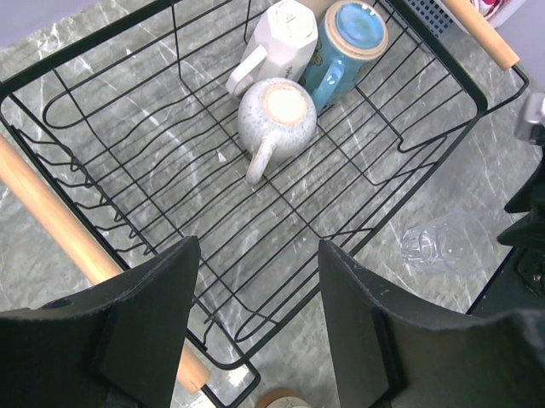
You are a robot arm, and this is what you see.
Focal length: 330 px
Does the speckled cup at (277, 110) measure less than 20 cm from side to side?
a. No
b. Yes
b. Yes
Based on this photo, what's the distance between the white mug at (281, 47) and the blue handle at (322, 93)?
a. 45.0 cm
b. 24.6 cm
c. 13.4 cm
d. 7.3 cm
d. 7.3 cm
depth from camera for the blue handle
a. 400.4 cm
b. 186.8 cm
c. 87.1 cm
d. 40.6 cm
d. 40.6 cm
